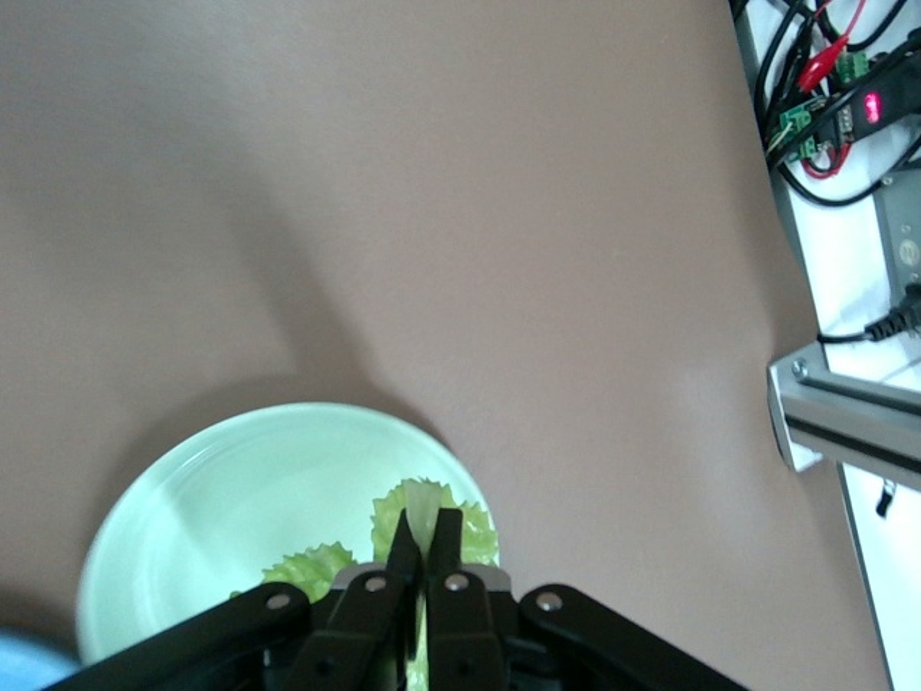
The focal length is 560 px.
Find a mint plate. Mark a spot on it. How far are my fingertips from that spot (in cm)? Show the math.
Where the fingertips would meet: at (430, 562), depth ≈ 16.4 cm
Mint plate: at (218, 503), depth ≈ 27.5 cm
Ahead = object depth - fingertip depth = 27.5 - 16.4 = 11.1 cm
Right of the fingertips ≈ -11.2 cm
Down from the fingertips ≈ 1.3 cm
Straight-line distance = √(ahead² + right² + down²) = √(11.1² + (-11.2)² + 1.3²) = 15.8 cm
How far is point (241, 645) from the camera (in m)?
0.100
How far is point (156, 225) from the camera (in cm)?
25.8
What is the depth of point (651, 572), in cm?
36.8
